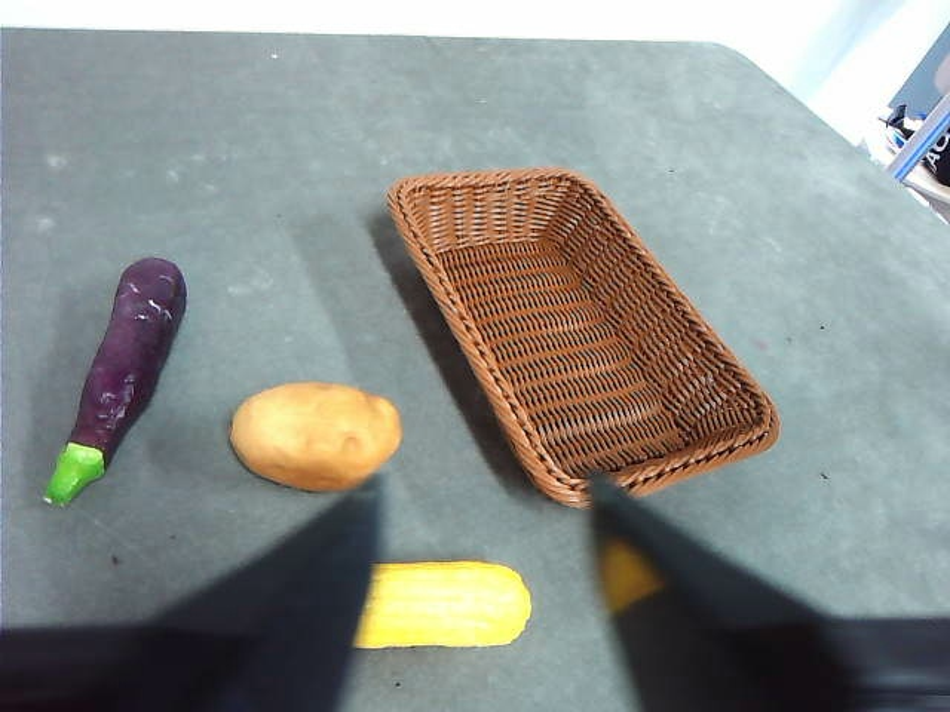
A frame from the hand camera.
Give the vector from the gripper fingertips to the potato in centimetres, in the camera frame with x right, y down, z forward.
(-9.1, 1.5, 22.8)
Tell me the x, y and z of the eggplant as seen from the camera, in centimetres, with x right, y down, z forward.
(-20.3, 0.6, 38.0)
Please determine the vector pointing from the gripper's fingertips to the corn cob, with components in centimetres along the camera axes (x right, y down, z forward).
(-2.2, 9.7, 20.5)
